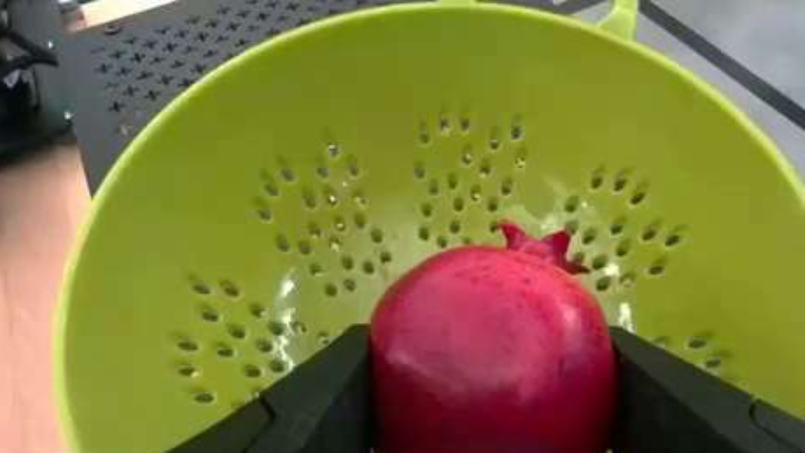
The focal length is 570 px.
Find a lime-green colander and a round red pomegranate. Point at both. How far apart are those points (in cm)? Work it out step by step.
Lime-green colander: pixel (214, 277), depth ≈ 15.1 cm
Round red pomegranate: pixel (492, 373), depth ≈ 8.9 cm
Gap in the image plane ≈ 6.9 cm
Depth gap = 15.1 - 8.9 = 6.2 cm
Distance = sqrt(gap in the image plane^2 + depth gap^2) = sqrt(6.9^2 + 6.2^2) = 9.3 cm
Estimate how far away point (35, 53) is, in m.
0.457
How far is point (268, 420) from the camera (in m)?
0.068
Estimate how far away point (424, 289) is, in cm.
9.7
